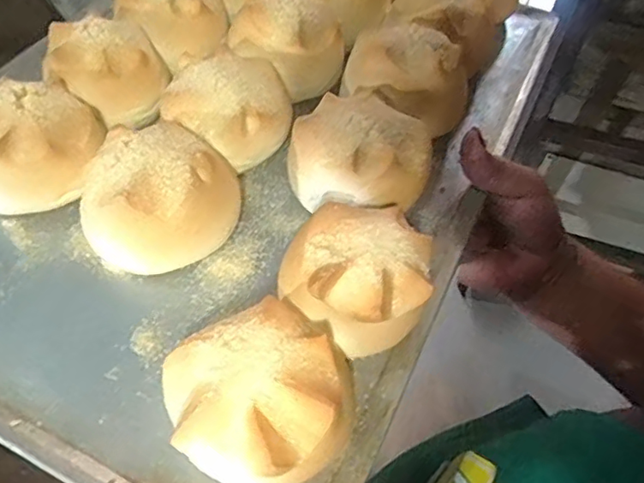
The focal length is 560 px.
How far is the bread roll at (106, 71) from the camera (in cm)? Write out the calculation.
Edges: (42, 72), (170, 73)
Physical span ≈ 7.7 cm
Apparent span = √((170 − 42)² + (73 − 72)²) = 128 px
Depth = focal length × physical span / apparent span = 560 × 7.7 / 128 = 33.7 cm
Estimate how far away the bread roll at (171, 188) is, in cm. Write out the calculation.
Edges: (80, 199), (242, 199)
Physical span ≈ 8.2 cm
Apparent span = 242 − 80 = 162 px
Depth = focal length × physical span / apparent span = 560 × 8.2 / 162 = 28.3 cm
